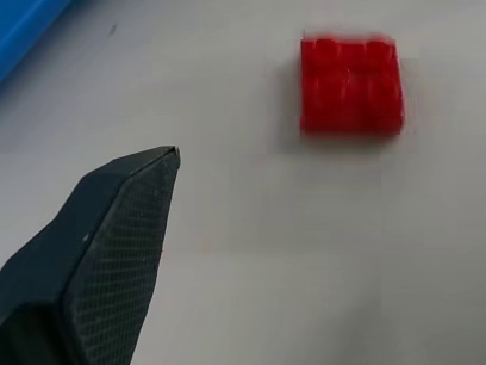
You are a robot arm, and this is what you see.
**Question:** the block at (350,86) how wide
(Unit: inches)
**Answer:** 1.2 inches.

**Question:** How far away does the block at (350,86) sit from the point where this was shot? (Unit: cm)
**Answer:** 14.6 centimeters.

